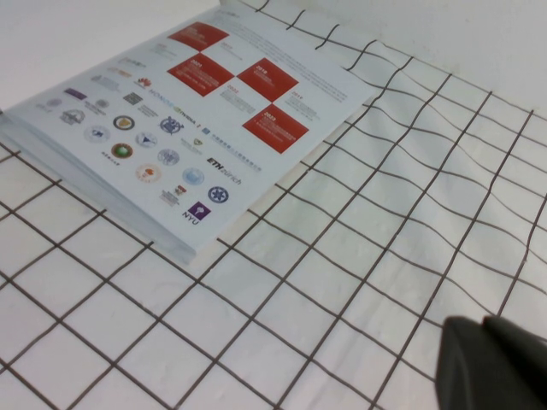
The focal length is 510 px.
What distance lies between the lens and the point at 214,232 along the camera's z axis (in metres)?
0.39

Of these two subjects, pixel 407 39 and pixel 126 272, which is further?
pixel 407 39

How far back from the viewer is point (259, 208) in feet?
1.36

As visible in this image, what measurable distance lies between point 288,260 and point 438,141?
21.5 centimetres

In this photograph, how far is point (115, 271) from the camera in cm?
35.9

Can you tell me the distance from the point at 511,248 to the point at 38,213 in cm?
37.9

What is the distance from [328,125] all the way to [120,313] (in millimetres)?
257

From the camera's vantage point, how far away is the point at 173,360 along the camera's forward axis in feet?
1.09

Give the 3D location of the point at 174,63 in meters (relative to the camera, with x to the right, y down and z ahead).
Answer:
(-0.088, -0.142, 0.493)

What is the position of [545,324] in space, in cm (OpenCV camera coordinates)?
(21.5, 8.7, 40.0)

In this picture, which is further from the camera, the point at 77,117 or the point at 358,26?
the point at 358,26

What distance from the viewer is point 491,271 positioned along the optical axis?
421mm

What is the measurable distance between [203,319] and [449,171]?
0.27 m

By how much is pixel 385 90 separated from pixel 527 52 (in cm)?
14.6

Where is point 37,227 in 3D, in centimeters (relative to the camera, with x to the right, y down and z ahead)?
(-16.3, 1.1, 36.8)

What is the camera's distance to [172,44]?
0.51 m

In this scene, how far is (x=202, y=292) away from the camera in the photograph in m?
0.36

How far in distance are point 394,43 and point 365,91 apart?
0.335 ft

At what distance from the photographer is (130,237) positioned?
1.235ft

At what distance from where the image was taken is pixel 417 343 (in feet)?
1.21
